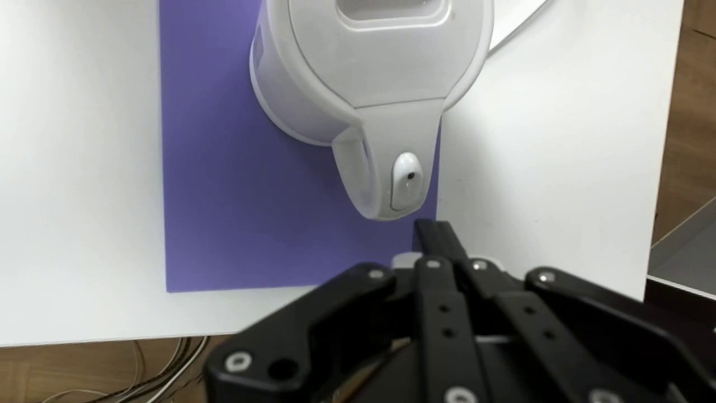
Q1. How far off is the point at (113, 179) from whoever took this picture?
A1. about 0.345 metres

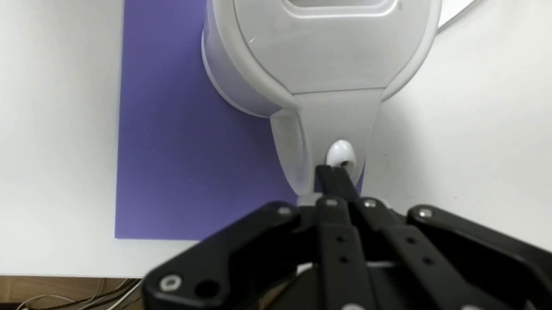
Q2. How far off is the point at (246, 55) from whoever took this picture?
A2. about 0.166 metres

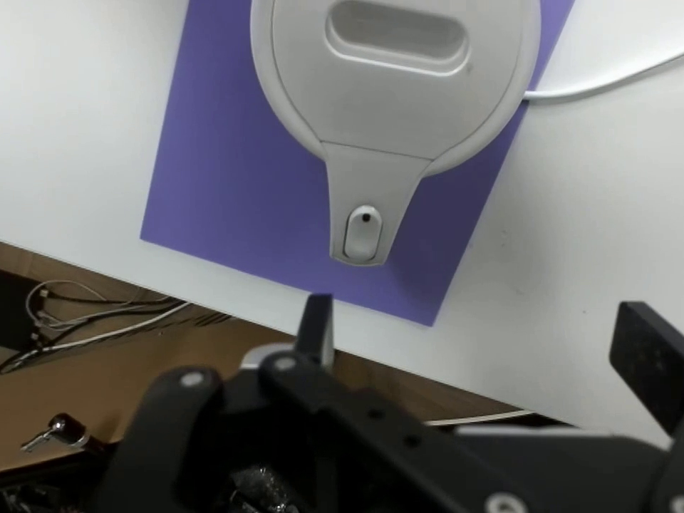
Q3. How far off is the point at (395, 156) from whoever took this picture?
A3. about 0.235 metres

